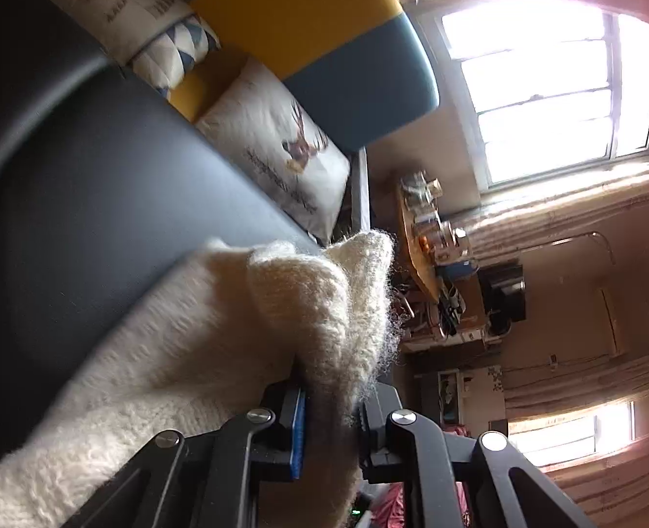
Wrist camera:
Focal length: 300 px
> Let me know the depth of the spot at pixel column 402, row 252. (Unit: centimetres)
117.2
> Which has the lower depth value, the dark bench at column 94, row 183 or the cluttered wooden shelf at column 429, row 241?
dark bench
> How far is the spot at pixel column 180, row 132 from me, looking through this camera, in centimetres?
33.1
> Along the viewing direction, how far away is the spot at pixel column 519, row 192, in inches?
56.1
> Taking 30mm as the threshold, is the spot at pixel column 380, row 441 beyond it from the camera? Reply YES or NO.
YES.
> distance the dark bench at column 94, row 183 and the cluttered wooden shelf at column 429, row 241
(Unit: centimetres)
136.9
